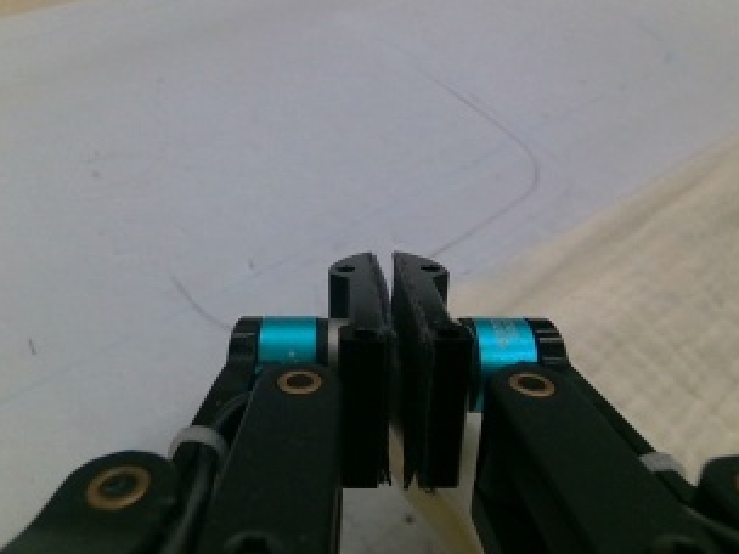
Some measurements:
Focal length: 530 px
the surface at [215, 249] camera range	16.6 cm
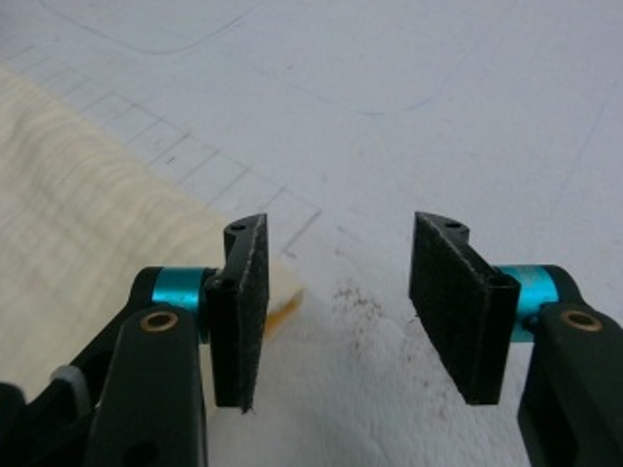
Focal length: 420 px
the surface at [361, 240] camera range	16.6 cm
